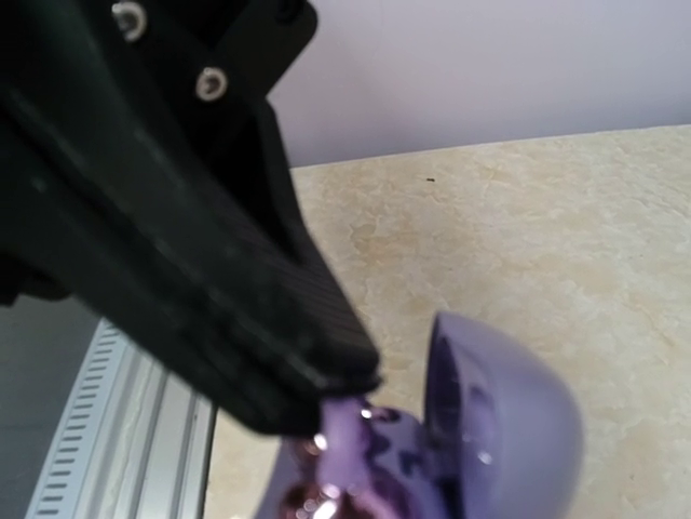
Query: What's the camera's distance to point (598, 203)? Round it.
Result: Point (598, 203) sits about 58 cm away.
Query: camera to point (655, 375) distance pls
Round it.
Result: It's 37 cm away.
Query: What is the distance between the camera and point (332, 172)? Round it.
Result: I'd estimate 72 cm.
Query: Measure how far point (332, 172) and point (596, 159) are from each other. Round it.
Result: ~35 cm
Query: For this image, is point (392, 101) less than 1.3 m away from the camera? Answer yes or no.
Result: Yes
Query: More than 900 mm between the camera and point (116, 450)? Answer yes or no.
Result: No
